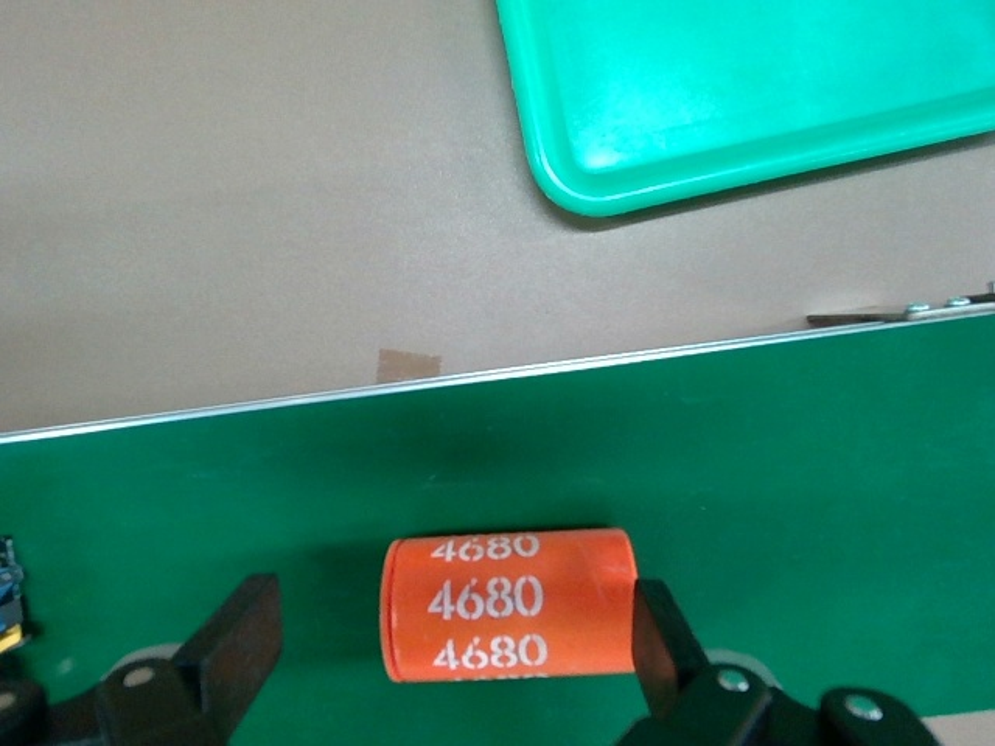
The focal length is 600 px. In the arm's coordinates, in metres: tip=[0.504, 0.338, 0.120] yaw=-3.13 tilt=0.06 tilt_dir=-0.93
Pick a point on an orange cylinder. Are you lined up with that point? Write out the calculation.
Orange cylinder: pixel (485, 605)
Going straight down, the gripper lands at: (468, 562)
Offset right in the picture ≈ 0.006 m
Offset up in the picture ≈ -0.009 m
Picture right, in the arm's axes = (cos(yaw), sin(yaw)) = (cos(-3.13), sin(-3.13)) = (-1.000, -0.012)
Picture up, in the arm's axes = (-sin(yaw), cos(yaw)) = (0.012, -1.000)
Move = offset right × picture right + offset up × picture up = 0.006 × (-1.000, -0.012) + (-0.009) × (0.012, -1.000) = (-0.006, 0.009) m
New position = tip + move = (0.504, 0.338) + (-0.006, 0.009) = (0.498, 0.347) m
Length of the move = √((-0.006)² + 0.009²) = 0.011 m
Lined up (within 0.02 m)? 0.011 < 0.02, so yes
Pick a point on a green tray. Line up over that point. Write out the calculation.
Green tray: pixel (655, 101)
Going straight down, the gripper lands at: (468, 562)
Offset right in the picture ≈ 0.079 m
Offset up in the picture ≈ 0.174 m
Picture right, in the arm's axes = (cos(yaw), sin(yaw)) = (cos(-3.13), sin(-3.13)) = (-1.000, -0.012)
Picture up, in the arm's axes = (-sin(yaw), cos(yaw)) = (0.012, -1.000)
Move = offset right × picture right + offset up × picture up = 0.079 × (-1.000, -0.012) + 0.174 × (0.012, -1.000) = (-0.077, -0.175) m
New position = tip + move = (0.504, 0.338) + (-0.077, -0.175) = (0.427, 0.163) m
Length of the move = √((-0.077)² + (-0.175)²) = 0.191 m
Lined up to begin with (within 0.02 m)? 0.191 ≥ 0.02, so no
